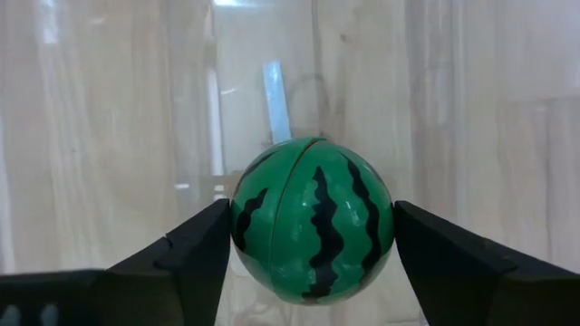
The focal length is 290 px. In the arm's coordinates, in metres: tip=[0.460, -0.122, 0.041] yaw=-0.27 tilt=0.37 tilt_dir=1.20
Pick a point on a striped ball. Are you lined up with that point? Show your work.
Striped ball: pixel (312, 217)
Spot straight below the gripper: (319, 216)
Gap right in the picture ≈ -0.005 m
Gap up in the picture ≈ 0.003 m
Picture right, in the arm's axes = (cos(yaw), sin(yaw)) = (cos(-0.27), sin(-0.27)) = (0.964, -0.267)
Picture up, in the arm's axes = (-sin(yaw), cos(yaw)) = (0.267, 0.964)
Move = gap right × picture right + gap up × picture up = -0.005 × (0.964, -0.267) + 0.003 × (0.267, 0.964) = (-0.004, 0.004) m
Target = tip + move = (0.460, -0.122) + (-0.004, 0.004) = (0.456, -0.118) m
Distance to move = √((-0.004)² + 0.004²) = 0.006 m
Lined up (within 0.02 m)? 0.006 < 0.02, so yes
